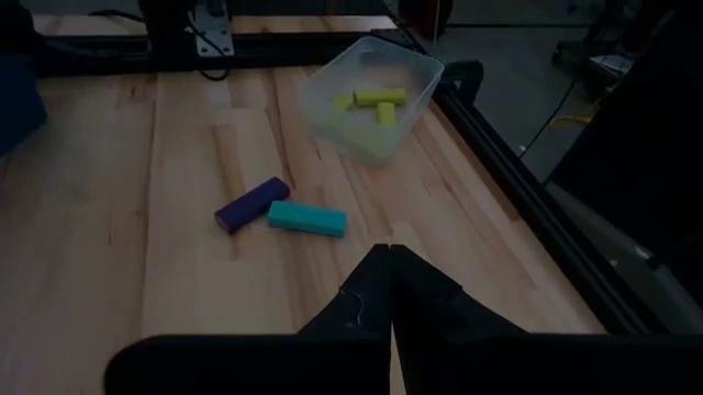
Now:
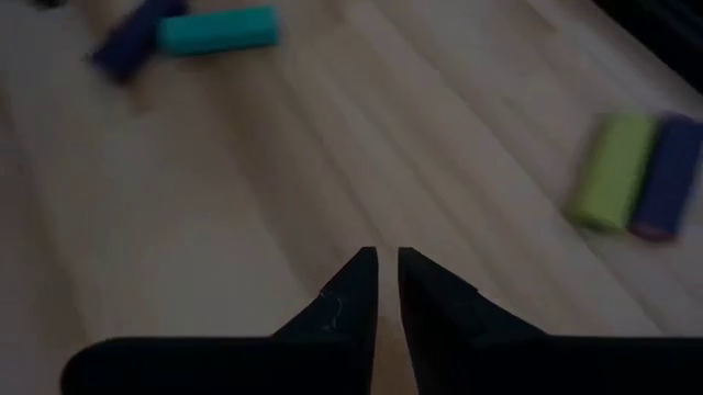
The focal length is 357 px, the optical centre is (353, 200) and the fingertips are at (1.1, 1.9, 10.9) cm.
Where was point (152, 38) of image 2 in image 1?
[262, 211]
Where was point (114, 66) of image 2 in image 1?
[228, 222]
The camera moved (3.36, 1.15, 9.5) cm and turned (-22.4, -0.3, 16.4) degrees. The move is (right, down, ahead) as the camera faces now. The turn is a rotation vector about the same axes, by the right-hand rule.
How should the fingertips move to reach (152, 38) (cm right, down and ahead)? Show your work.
Same point in image 1: (262, 211)
Lens distortion: small
Without the rotation = (262, 211) rotated by (22.4, 0.3, -16.4) degrees = (246, 95)
Shift in x = 246 - 152 = 94 px
Pixels from centre = 246 - 353 = -107 px
Depth = (focal length * move right - pixels from centre * move ahead) / shift = (357 * 3.36 - (-107) * 9.5) / 94 = (1199.52 - (-1016.5)) / 94 = 2216.02 / 94 = 23.6 cm
Right of the camera ≈ -13.5 cm
Down from the camera ≈ -10.8 cm
Offset = (right, down, depth) - fingertips = (-13.5, -10.8, 23.6) - (1.1, 1.9, 10.9) = (-14.6, -12.7, 12.7) cm
Is that point where the fingertips would close? no
